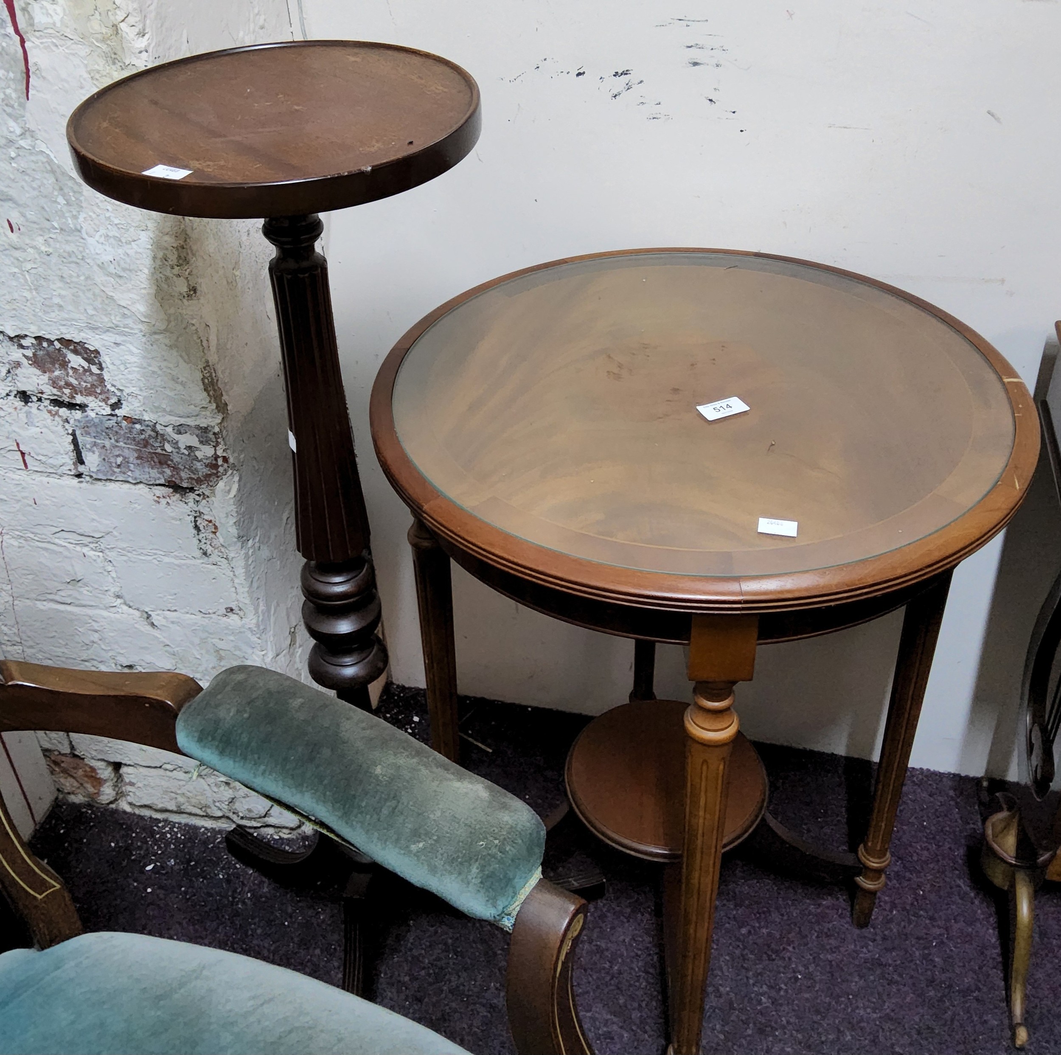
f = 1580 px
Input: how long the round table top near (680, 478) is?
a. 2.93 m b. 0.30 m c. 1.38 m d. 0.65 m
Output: d
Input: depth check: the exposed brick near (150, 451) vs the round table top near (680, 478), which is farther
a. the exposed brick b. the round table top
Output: a
